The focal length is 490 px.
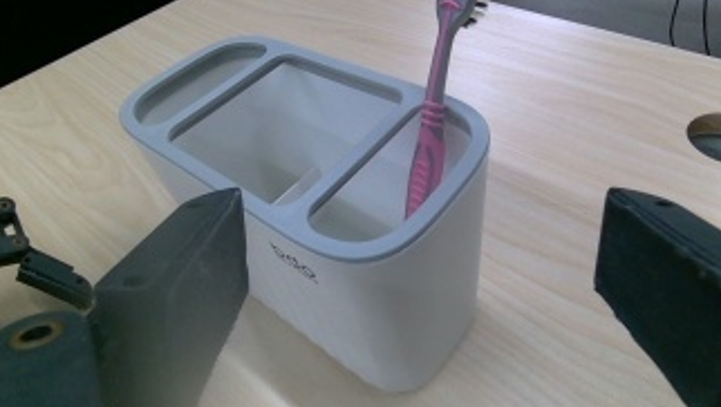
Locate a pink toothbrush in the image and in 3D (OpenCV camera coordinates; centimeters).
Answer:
[439, 86], at (2.7, -4.1, 16.6)

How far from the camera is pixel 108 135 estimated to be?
399 mm

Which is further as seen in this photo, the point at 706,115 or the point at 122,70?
the point at 122,70

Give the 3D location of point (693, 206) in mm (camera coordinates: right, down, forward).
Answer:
(186, 2, 263)

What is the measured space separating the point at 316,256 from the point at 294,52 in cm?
11.2

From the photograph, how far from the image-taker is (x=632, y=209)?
0.273 ft

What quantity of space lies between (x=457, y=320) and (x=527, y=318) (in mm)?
46

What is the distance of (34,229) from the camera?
337 mm

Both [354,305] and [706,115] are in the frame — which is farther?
[706,115]

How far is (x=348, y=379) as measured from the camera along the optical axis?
0.230m

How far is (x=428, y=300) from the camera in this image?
172mm

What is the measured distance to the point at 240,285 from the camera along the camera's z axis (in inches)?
3.75

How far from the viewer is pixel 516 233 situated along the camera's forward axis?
10.65 inches

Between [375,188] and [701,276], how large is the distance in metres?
0.174

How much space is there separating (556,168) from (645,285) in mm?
232

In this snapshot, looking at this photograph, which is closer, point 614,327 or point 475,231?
point 475,231

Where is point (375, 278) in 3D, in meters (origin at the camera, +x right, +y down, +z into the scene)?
(0.004, 0.022, 0.143)

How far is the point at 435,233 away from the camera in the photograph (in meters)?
0.146
